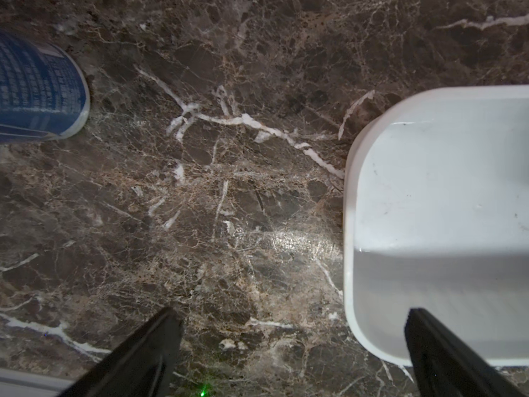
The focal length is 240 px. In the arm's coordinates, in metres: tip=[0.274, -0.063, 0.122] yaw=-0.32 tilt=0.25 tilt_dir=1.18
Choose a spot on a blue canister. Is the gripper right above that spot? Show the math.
Blue canister: pixel (24, 92)
Where the gripper would land: (291, 217)
Offset right in the picture ≈ -0.153 m
Offset up in the picture ≈ 0.089 m
Picture right, in the arm's axes = (cos(yaw), sin(yaw)) = (cos(-0.32), sin(-0.32)) = (0.949, -0.315)
Picture up, in the arm's axes = (-sin(yaw), cos(yaw)) = (0.315, 0.949)
Move = offset right × picture right + offset up × picture up = -0.153 × (0.949, -0.315) + 0.089 × (0.315, 0.949) = (-0.117, 0.133) m
Goal = tip + move = (0.274, -0.063) + (-0.117, 0.133) = (0.157, 0.070) m
Length of the move = √((-0.117)² + 0.133²) = 0.177 m
Lined up (within 0.02 m)? 0.177 ≥ 0.02, so no
